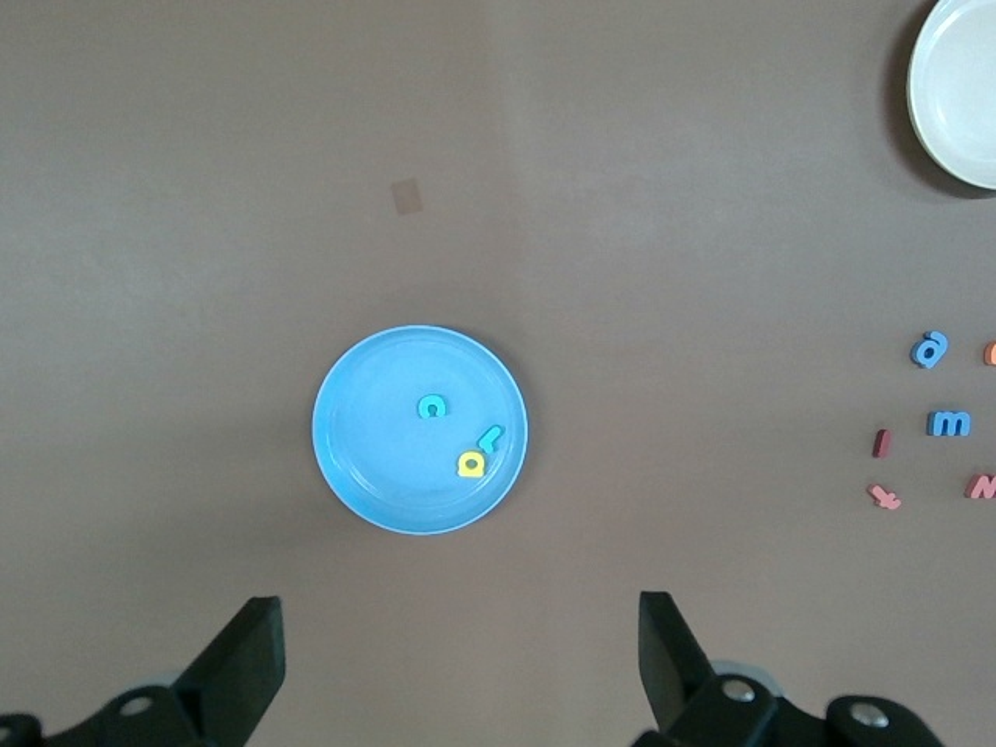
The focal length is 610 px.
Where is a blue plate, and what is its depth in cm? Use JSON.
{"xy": [420, 427], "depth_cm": 57.4}
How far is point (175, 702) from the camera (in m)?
0.105
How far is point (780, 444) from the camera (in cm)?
59.1
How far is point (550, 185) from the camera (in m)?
0.548
